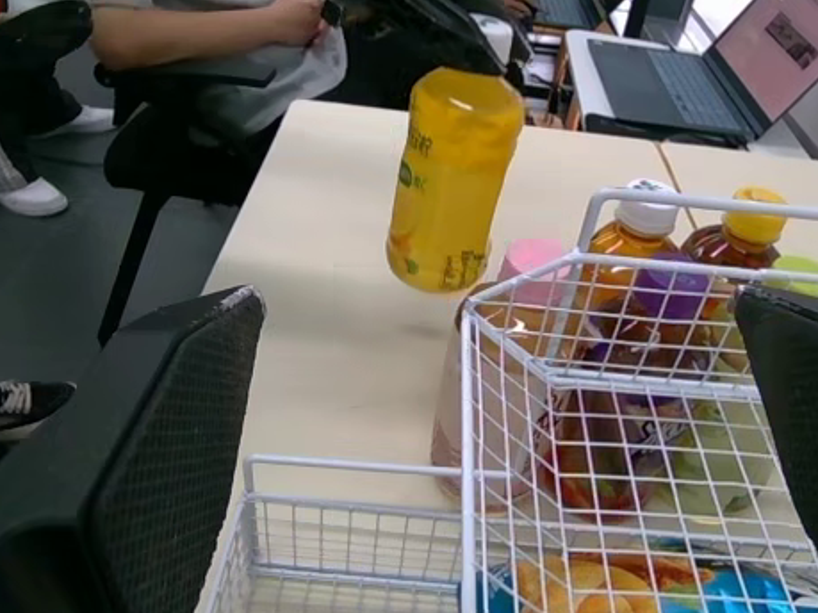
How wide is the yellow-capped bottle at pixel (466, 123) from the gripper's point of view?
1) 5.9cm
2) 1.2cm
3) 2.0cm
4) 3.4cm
1) 5.9cm
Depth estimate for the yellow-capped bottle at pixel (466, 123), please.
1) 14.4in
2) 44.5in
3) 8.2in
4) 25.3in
1) 14.4in
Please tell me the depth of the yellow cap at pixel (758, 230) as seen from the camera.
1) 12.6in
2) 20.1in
1) 12.6in
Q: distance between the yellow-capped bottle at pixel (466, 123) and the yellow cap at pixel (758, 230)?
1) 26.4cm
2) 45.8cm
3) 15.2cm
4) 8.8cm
3) 15.2cm
